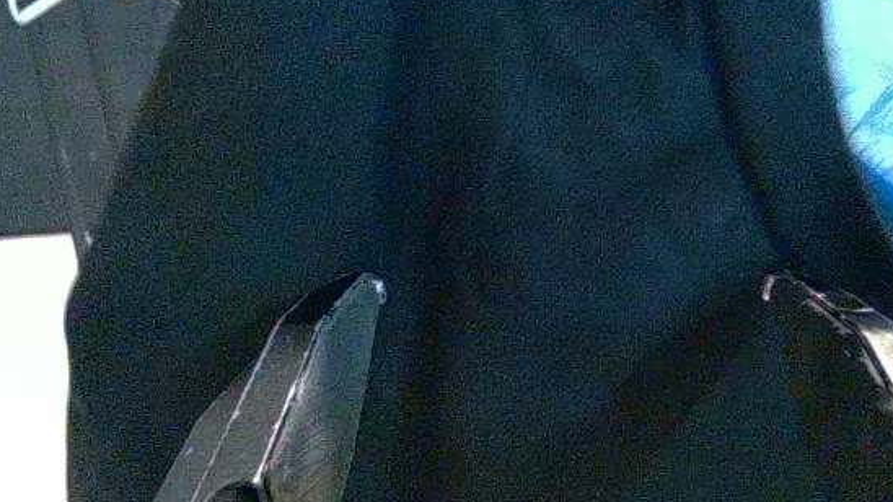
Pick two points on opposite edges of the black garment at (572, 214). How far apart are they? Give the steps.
Physical size ~ 11.7 cm
Edge pixels: (105, 214), (871, 214)
Size in the image = 871 - 105 = 766 px
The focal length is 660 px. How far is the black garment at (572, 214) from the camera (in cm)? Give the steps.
Distance from the camera = focal length * physical size / size in the image = 660 * 11.7 / 766 = 10.1 cm
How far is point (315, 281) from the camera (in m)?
0.100
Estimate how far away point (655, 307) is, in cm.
10.9
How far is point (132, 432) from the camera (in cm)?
10.0
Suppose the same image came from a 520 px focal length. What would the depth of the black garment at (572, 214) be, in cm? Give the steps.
Distance from the camera = focal length * physical size / size in the image = 520 * 11.7 / 766 = 7.9 cm
